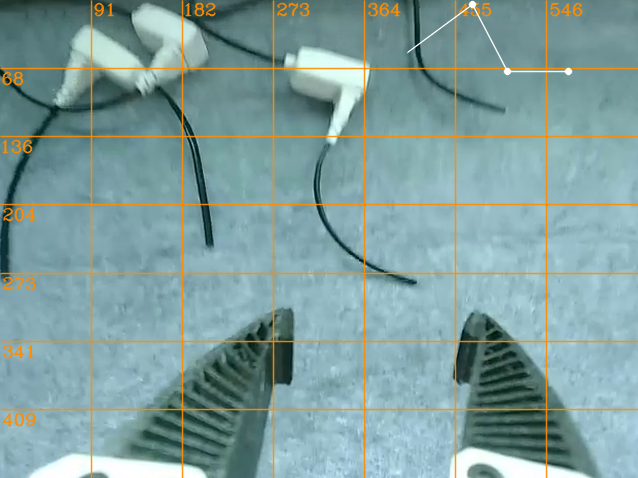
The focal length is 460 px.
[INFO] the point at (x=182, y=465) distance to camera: 0.077 m
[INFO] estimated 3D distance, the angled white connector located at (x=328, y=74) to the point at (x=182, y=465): 0.276 m
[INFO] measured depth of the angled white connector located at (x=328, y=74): 0.308 m
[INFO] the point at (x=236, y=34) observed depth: 0.353 m
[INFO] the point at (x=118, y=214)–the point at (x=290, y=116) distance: 0.138 m
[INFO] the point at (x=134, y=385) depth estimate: 0.298 m
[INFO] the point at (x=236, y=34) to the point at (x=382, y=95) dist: 0.121 m
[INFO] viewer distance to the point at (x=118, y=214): 0.323 m
